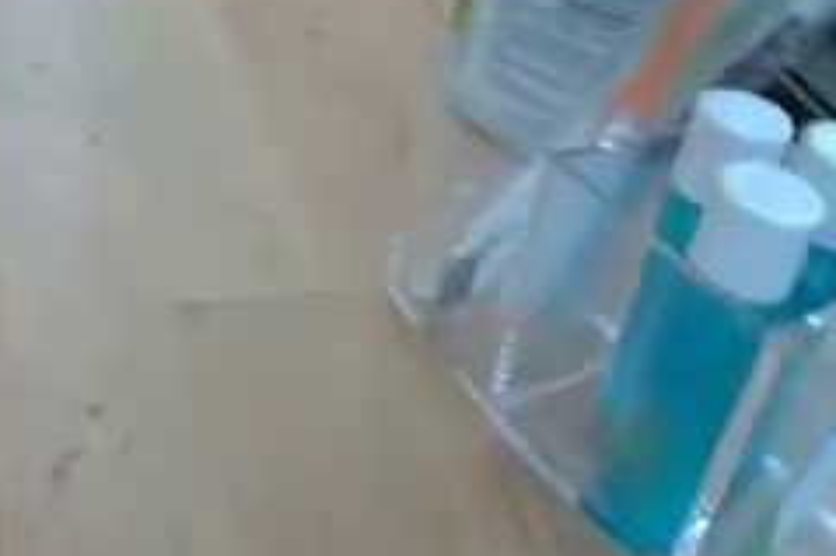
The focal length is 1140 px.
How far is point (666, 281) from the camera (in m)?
0.237
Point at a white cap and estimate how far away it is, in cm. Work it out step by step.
Location: (767, 215)
Edge pixels: (730, 291), (782, 169)
Size in pixels = √((782 - 730)² + (291 - 169)²) = 133 px
Physical size ≈ 2.7 cm
Depth = focal length · physical size / size in pixels = 1140 · 2.7 / 133 = 23.1 cm
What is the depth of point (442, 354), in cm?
31.7
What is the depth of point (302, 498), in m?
0.266
